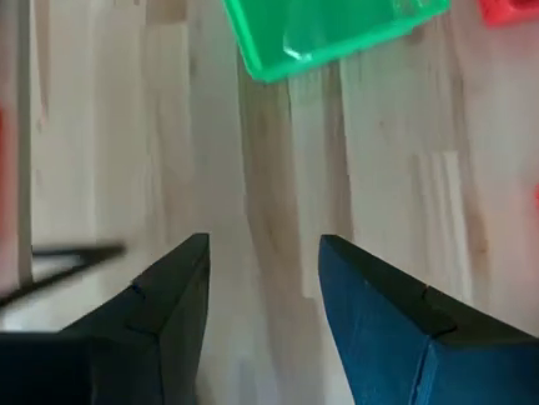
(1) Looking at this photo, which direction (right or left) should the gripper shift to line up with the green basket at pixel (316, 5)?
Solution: right
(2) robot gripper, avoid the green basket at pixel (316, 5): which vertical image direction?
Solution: down
